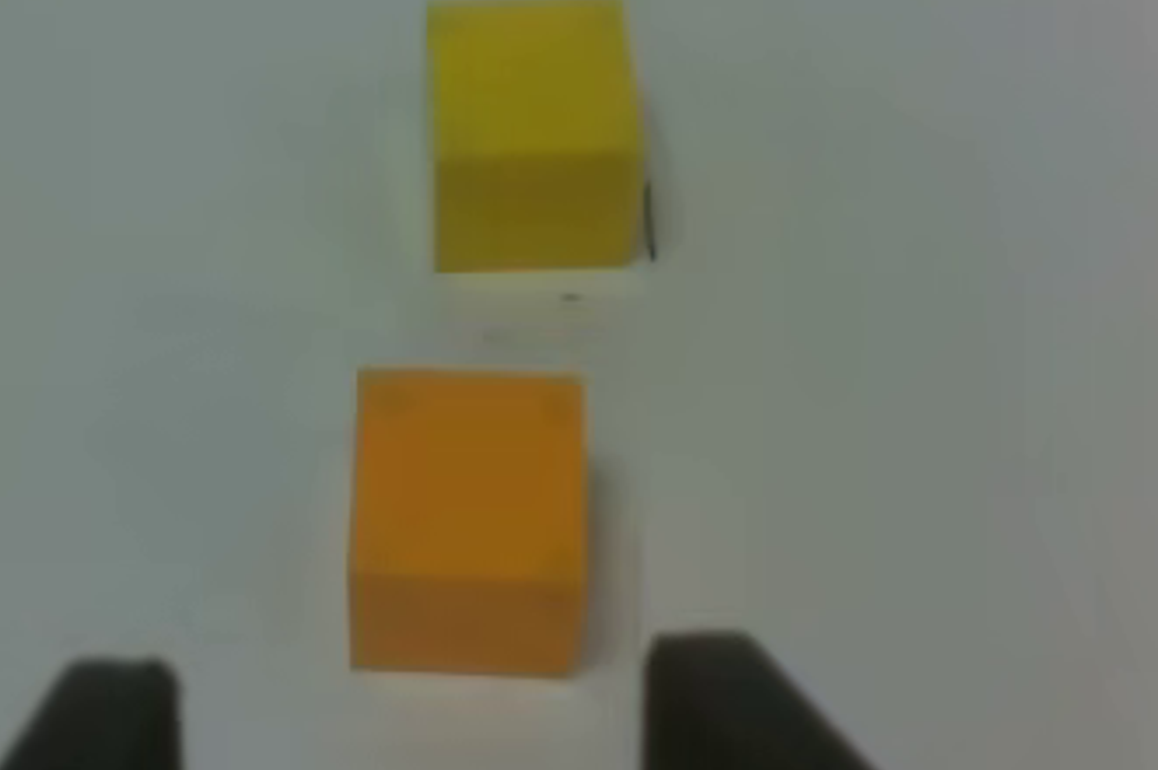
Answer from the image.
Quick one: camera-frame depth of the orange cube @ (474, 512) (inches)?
14.2 inches
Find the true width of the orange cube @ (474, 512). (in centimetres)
3.9 centimetres
